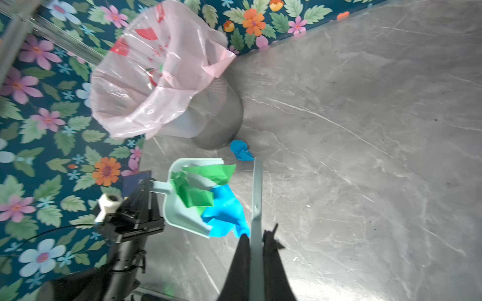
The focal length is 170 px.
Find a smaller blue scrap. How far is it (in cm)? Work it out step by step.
Pixel: (243, 155)
Edges: (235, 140), (246, 161)
Span in pixels = √((246 - 235)² + (161 - 140)²) = 24 px
Real span ≈ 6.6 cm
Distance from the camera = focal length · real span / span in pixels = 170 · 6.6 / 24 = 46.8 cm
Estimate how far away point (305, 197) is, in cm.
40.3
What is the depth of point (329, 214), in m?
0.37
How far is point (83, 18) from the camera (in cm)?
51.9
